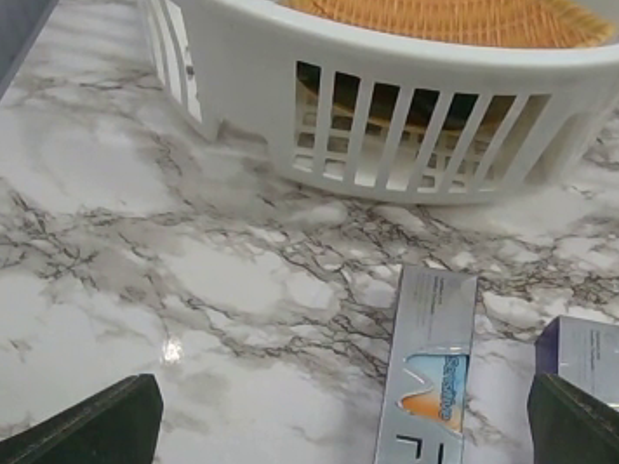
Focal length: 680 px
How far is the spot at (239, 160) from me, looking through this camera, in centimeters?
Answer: 50.6 centimeters
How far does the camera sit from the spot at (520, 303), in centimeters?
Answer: 45.1 centimeters
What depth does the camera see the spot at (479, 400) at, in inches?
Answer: 16.1 inches
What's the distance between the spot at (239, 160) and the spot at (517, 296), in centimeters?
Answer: 22.0 centimeters
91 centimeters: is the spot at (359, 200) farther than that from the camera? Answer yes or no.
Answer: no
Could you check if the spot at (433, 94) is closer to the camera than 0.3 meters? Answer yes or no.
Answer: no
